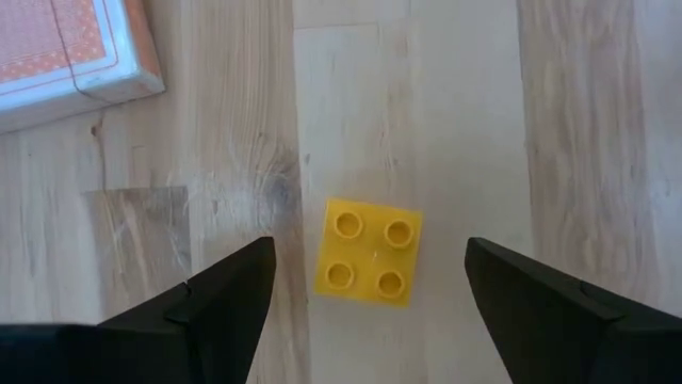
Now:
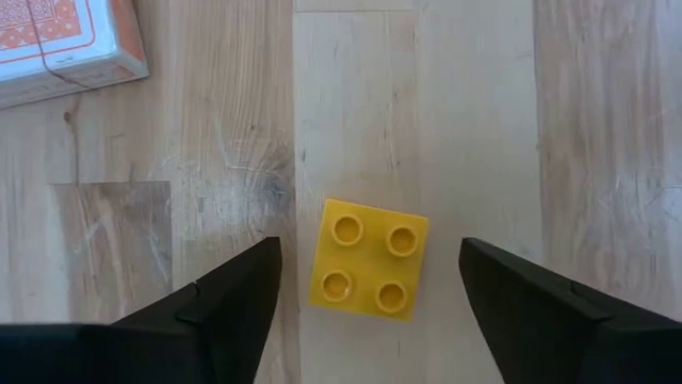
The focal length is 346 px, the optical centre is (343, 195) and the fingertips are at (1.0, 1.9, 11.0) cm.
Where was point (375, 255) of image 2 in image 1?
[374, 247]
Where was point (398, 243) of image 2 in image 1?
[394, 236]
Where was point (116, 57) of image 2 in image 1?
[137, 76]
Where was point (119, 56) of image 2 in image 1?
[139, 74]
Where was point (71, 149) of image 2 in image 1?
[98, 160]
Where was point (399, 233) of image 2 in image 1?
[395, 226]
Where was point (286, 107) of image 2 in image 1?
[290, 115]
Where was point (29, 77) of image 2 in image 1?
[61, 97]
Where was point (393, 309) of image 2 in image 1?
[392, 296]
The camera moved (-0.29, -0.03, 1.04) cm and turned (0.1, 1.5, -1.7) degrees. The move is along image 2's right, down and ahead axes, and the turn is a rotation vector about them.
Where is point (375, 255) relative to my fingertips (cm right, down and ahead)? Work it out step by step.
Match in image 1: (374, 247)
Lens distortion: small
With the camera's turn undone = (374, 247) rotated by (-0.1, -1.5, 1.7) degrees = (363, 248)
Parallax in x = 363 - 375 = -12 px
Pixels from centre = 363 - 343 = 20 px
Depth = (focal length · move right - pixels from centre · move ahead) / parallax = (346 · (-0.29) - 20 · 1.04) / (-12) = (-100.34 - 20.8) / (-12) = -121.14 / (-12) = 10.1 cm
Right of the camera = (x - centre x) · depth / focal length = (375 - 343) · 10.1 / 346 = 0.9 cm
Down from the camera = (y - centre y) · depth / focal length = (255 - 195) · 10.1 / 346 = 1.8 cm
From the fingertips = (right, down, depth) - fingertips = (0.9, 1.8, 10.1) - (1.0, 1.9, 11.0) = (-0.1, -0.1, -0.9) cm
Between the fingers? yes
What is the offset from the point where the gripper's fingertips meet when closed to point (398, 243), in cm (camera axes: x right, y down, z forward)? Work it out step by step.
Match in image 1: (394, 236)
Lens distortion: small
With the camera's turn undone = (394, 236) rotated by (-0.1, -1.5, 1.7) degrees = (384, 238)
Parallax in x = 384 - 398 = -14 px
Pixels from centre = 384 - 343 = 41 px
Depth = (focal length · move right - pixels from centre · move ahead) / parallax = (346 · (-0.29) - 41 · 1.04) / (-14) = (-100.34 - 42.64) / (-14) = -142.98 / (-14) = 10.2 cm
Right of the camera = (x - centre x) · depth / focal length = (398 - 343) · 10.2 / 346 = 1.6 cm
Down from the camera = (y - centre y) · depth / focal length = (243 - 195) · 10.2 / 346 = 1.4 cm
From the fingertips = (right, down, depth) - fingertips = (1.6, 1.4, 10.2) - (1.0, 1.9, 11.0) = (0.6, -0.5, -0.8) cm
Between the fingers? yes
